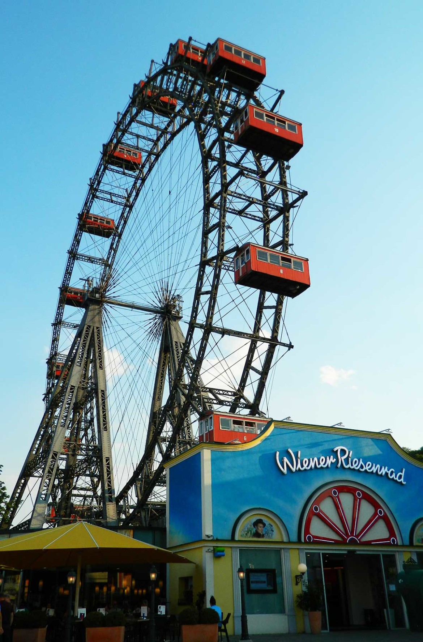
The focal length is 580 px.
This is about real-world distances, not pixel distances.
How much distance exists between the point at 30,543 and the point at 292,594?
8857 millimetres

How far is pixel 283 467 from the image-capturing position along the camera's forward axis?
20188 millimetres

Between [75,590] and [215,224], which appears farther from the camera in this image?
[215,224]

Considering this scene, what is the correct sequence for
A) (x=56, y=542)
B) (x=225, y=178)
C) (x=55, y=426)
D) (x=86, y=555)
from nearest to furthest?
(x=56, y=542) → (x=86, y=555) → (x=225, y=178) → (x=55, y=426)

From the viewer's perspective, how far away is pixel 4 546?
552 inches

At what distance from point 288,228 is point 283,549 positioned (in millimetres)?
16110

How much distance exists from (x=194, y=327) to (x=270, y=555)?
1239 centimetres

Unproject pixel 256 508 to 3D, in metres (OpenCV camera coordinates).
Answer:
(1.47, 6.19, 19.12)

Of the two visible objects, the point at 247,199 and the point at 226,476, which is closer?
the point at 226,476

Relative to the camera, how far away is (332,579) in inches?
888

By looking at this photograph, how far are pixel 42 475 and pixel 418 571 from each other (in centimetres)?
2135

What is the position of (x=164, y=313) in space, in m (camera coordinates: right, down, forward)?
(-2.86, -0.44, 35.34)

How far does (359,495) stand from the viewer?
21.2m

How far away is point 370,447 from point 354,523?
313 centimetres

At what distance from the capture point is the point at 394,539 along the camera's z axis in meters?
21.2

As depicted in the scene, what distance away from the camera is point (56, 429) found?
33781mm

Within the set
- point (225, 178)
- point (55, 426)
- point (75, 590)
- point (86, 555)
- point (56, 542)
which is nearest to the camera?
point (56, 542)

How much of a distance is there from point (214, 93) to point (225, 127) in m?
2.47

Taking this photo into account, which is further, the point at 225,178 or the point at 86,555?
the point at 225,178

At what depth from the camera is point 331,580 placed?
22.6 metres

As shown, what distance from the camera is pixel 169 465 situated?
2220cm

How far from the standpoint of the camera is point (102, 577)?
21359mm

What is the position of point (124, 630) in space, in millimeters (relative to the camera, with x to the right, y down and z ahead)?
(-2116, 7542, 14102)
